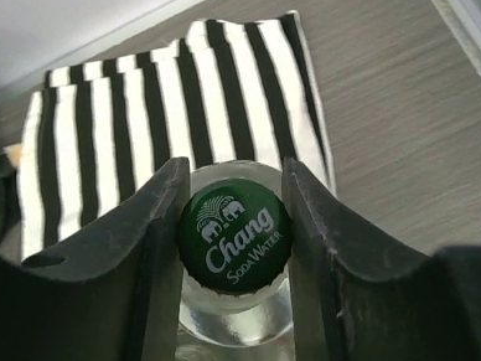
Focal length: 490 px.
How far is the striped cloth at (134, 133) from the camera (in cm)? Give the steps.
Real size ≈ 28.2 cm
Edges: (22, 158), (317, 93)
Size in pixels = √((317 - 22)² + (158 - 93)²) = 302 px
Distance from the camera = focal length × real size / size in pixels = 490 × 28.2 / 302 = 45.8 cm
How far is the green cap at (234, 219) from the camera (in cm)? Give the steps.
Real size ≈ 2.5 cm
Edges: (234, 179), (234, 294)
Size in pixels = 294 - 179 = 115 px
Distance from the camera = focal length × real size / size in pixels = 490 × 2.5 / 115 = 10.7 cm
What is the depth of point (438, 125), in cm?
38.5
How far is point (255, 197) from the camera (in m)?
0.112
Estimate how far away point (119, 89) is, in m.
0.474
